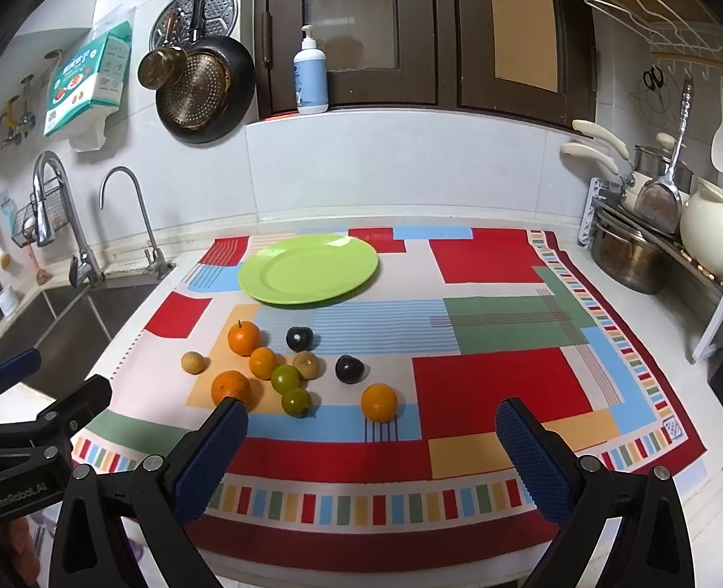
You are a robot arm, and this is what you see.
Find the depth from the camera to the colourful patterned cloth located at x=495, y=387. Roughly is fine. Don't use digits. twenty-seven centimetres
